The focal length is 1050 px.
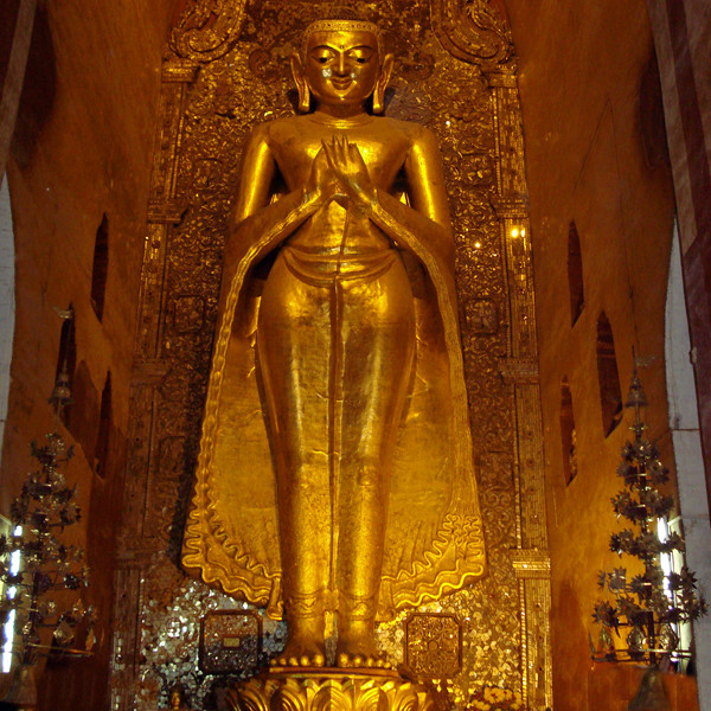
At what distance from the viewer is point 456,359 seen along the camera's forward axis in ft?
17.7

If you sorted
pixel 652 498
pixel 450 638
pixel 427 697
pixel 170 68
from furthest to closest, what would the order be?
pixel 170 68 → pixel 450 638 → pixel 427 697 → pixel 652 498

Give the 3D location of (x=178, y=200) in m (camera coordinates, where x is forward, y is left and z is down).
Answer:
(6.68, 1.13, -0.99)

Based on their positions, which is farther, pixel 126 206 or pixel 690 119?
pixel 126 206

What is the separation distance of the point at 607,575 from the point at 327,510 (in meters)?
1.69

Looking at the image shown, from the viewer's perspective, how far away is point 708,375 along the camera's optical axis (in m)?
4.05

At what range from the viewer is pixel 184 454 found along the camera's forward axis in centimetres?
603

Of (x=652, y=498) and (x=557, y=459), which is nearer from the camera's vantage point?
(x=652, y=498)

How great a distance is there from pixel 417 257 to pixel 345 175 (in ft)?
1.99

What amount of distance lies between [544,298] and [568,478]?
1.18 metres

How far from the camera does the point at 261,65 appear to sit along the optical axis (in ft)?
23.3

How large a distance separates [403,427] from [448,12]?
3.18 m

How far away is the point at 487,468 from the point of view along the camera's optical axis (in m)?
6.05

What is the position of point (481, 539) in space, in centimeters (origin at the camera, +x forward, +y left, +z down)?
(535, -64, 94)

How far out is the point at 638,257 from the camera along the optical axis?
481 centimetres

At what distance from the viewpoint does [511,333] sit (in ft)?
20.9

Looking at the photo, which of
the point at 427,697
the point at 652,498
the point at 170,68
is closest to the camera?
the point at 652,498

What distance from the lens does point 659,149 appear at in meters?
4.70

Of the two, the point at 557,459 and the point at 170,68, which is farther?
the point at 170,68

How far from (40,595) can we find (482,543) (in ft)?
7.47

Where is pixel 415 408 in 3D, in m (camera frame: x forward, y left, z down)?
(5.76, -0.33, 0.29)

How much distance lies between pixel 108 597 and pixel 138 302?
5.93ft

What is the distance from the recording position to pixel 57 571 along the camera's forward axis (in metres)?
4.06
